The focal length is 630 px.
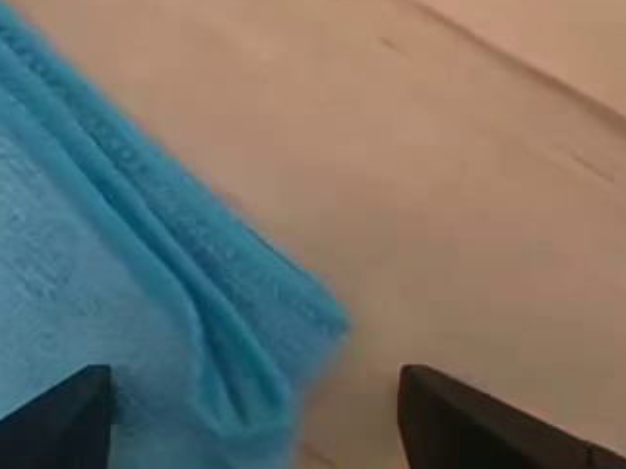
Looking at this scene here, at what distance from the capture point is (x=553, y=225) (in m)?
0.12

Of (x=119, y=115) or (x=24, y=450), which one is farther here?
(x=119, y=115)

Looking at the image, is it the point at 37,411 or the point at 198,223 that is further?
the point at 198,223

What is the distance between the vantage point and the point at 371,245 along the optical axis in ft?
0.39

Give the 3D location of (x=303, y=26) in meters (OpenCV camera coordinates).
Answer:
(-0.002, -0.039, 0.123)

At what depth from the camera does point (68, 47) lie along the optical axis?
12.5 cm

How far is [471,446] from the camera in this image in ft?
0.28

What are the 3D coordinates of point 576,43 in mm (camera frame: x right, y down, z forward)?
(45, -33, 120)

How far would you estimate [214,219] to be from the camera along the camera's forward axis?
0.388 ft

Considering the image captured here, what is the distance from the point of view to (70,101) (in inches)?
4.81

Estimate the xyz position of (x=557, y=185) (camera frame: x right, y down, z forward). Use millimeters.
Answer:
(41, -8, 118)

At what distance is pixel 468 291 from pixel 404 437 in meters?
0.03

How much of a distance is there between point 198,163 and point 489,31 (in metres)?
0.06

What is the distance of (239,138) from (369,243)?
3.2cm

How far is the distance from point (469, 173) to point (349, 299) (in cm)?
3.1

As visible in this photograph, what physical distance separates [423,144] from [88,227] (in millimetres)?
65

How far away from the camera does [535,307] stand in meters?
0.12

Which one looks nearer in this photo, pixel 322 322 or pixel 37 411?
pixel 37 411

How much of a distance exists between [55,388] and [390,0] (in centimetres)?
9.0

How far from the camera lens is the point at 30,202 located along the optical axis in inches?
4.70

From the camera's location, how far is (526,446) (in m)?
0.08
